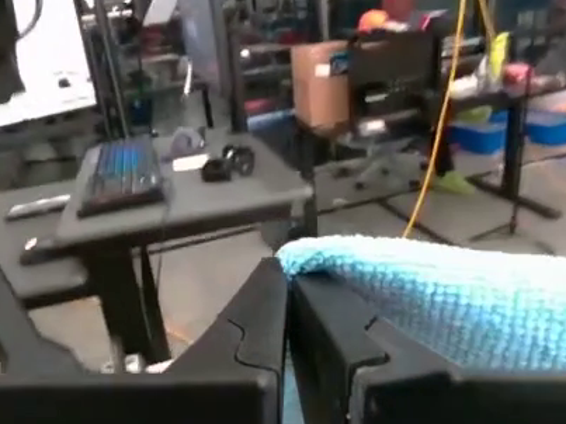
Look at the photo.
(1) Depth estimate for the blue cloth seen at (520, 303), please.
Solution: 3.8 in
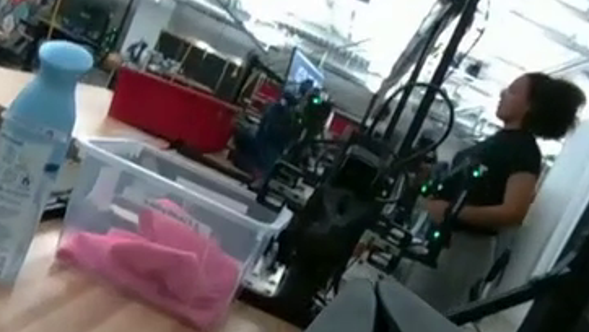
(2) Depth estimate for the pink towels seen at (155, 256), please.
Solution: 24.4 in
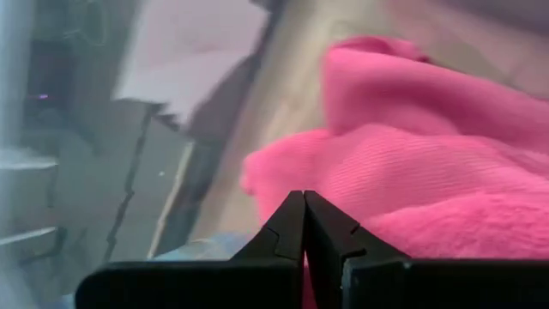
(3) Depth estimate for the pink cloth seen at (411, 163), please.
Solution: 4.7 in
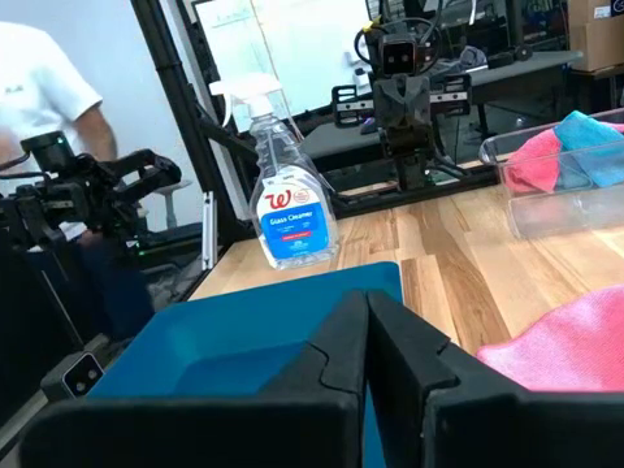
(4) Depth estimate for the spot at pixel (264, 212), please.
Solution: 24.1 in
